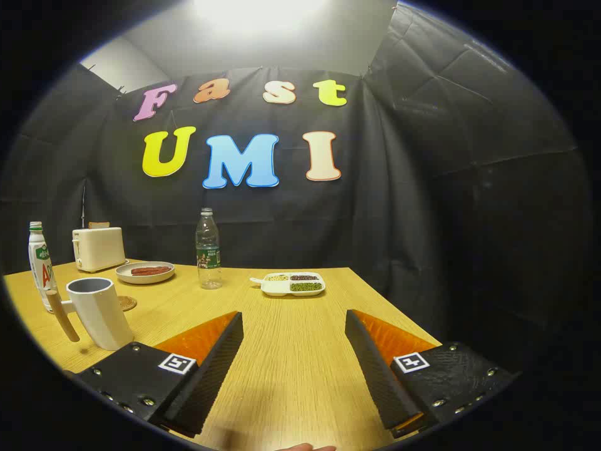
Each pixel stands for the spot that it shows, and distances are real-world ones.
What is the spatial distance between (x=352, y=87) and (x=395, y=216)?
84.9cm

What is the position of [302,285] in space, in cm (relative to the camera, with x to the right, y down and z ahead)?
(0.4, 16.3, 46.5)

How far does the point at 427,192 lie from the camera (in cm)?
76.8

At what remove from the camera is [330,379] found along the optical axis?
0.518 feet

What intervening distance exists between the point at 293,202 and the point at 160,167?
665 mm

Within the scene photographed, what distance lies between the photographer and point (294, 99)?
852 mm

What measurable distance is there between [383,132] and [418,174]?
28.6 cm

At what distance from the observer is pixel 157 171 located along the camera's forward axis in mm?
767

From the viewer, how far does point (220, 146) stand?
806mm

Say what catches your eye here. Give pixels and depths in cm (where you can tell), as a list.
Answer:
- white divided tray [293, 284]: 47.1 cm
- shallow round plate [145, 272]
- white cup [99, 311]
- white juice bottle [41, 268]
- clear plastic water bottle [208, 249]
- wooden handle [62, 316]

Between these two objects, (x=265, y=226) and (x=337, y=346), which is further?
(x=265, y=226)

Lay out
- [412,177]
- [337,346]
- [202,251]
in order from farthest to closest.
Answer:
[412,177], [202,251], [337,346]

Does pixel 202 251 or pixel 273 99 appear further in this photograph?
pixel 273 99

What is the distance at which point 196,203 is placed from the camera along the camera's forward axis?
31.11 inches

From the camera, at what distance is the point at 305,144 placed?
849mm

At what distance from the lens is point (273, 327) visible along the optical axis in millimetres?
295

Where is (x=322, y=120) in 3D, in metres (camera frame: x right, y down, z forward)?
(0.106, -0.578, 0.864)

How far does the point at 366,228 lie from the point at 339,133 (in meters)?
0.52
